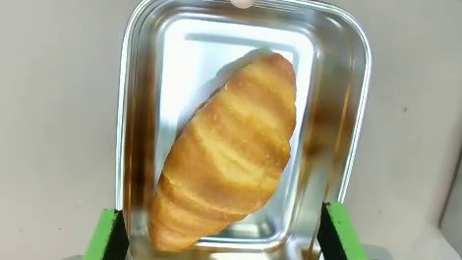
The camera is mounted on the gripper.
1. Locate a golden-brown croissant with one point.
(228, 150)
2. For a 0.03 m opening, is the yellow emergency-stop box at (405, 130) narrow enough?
This photo doesn't show any yellow emergency-stop box.
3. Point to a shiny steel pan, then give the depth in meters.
(337, 61), 0.201 m
